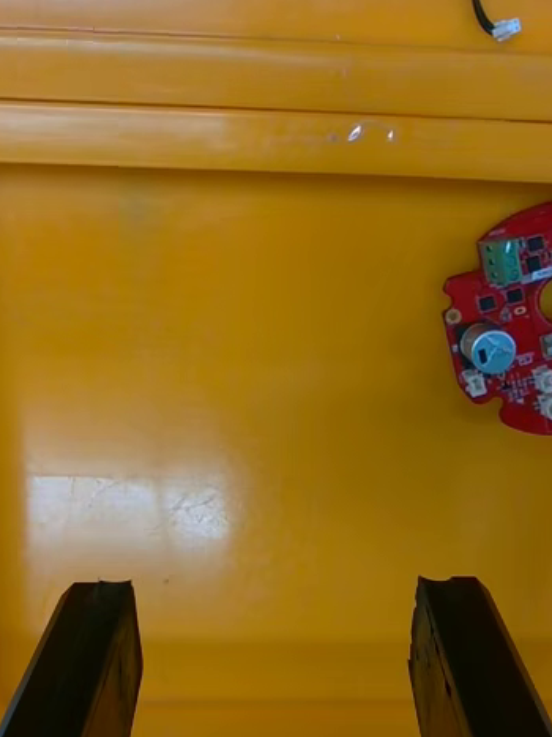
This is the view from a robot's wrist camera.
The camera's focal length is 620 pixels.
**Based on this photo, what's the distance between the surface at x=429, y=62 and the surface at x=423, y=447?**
6.4 in

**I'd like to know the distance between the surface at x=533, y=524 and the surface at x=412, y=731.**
4.9 in

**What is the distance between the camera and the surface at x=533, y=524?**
11.2 in

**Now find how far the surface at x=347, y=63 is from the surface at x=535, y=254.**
4.6 in

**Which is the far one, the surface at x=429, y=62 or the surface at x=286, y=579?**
the surface at x=286, y=579

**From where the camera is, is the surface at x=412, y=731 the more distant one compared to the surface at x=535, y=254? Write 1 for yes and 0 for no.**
1

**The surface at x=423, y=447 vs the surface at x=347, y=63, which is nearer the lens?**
the surface at x=347, y=63

